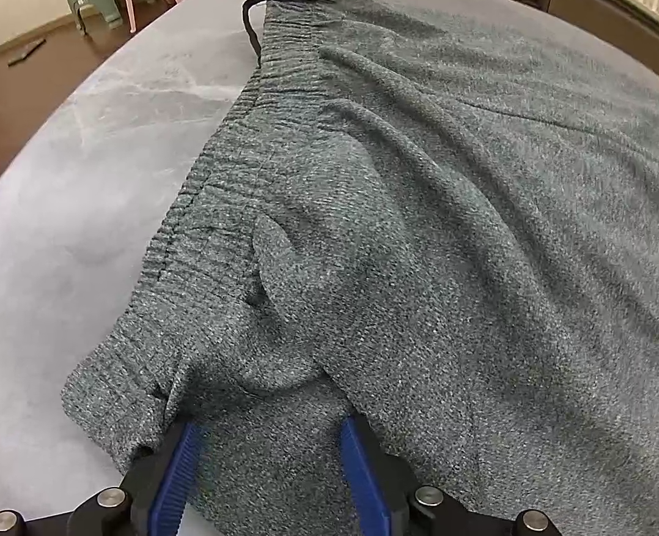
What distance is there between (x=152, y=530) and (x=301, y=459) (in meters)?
0.06

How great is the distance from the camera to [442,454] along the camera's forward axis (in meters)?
0.10

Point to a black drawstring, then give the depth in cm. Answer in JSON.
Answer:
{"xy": [254, 41], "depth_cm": 23.4}

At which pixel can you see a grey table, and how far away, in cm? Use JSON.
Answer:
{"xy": [76, 157], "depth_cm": 18.1}

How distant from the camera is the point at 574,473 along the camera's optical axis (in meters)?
0.10

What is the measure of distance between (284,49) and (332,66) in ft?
0.12

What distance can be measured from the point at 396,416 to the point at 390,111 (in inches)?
5.57

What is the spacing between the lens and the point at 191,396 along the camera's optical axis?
0.353 feet

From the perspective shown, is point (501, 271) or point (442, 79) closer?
point (501, 271)

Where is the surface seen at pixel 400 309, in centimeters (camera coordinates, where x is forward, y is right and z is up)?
(12.2, 2.3, -1.3)

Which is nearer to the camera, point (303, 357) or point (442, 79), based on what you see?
point (303, 357)

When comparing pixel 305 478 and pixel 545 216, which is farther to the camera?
pixel 545 216

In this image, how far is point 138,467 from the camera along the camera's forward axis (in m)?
0.07

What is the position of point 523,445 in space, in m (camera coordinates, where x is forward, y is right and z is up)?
(0.104, 0.067, -0.054)

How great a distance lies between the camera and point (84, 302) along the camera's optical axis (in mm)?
135

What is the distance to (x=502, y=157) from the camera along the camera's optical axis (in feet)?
0.52

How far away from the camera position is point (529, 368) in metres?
0.11

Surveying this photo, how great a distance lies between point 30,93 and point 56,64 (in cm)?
23.2

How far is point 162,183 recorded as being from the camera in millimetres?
166
